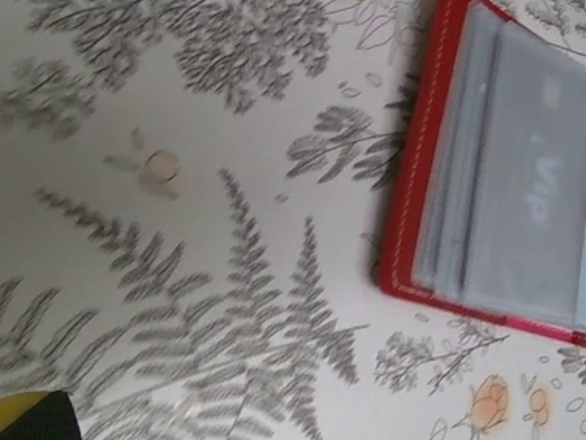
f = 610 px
Query: Given 29 centimetres, is the card holder at pixel column 535, row 202 nearer the camera than that? (yes/no)
Result: Yes
Query: If you measured from the camera, would the spot at pixel column 479, row 56 or the spot at pixel column 269, row 103 be closer? Answer in a sentence.
Result: Between the spot at pixel column 479, row 56 and the spot at pixel column 269, row 103, the one that comes first in depth is the spot at pixel column 269, row 103.
Query: How far is the spot at pixel column 479, row 56 from the card holder at pixel column 535, row 202 in centimetres? Answer in a sentence.
Result: The distance of the spot at pixel column 479, row 56 from the card holder at pixel column 535, row 202 is about 5.3 centimetres.
Query: How far do you reckon the spot at pixel column 345, row 411 is from the spot at pixel column 418, row 378 in centimetres? Answer in a sentence.
Result: Taking depth into account, the spot at pixel column 345, row 411 and the spot at pixel column 418, row 378 are 2.9 centimetres apart.
Query: How far does the spot at pixel column 345, row 411 lie from the point of view of this shot in centimetres? Answer in a sentence.
Result: The camera sees the spot at pixel column 345, row 411 at a depth of 17.3 centimetres.
Query: Any idea how far the spot at pixel column 269, row 103 is from the spot at pixel column 131, row 112 in centimetres? Answer in a sentence.
Result: Going straight from the spot at pixel column 269, row 103 to the spot at pixel column 131, row 112 covers 3.8 centimetres.
Query: From where the camera stands, is the spot at pixel column 235, row 275 or the spot at pixel column 418, row 378 closer? Answer in a sentence.
Result: Of the spot at pixel column 235, row 275 and the spot at pixel column 418, row 378, the shallower in depth is the spot at pixel column 235, row 275.
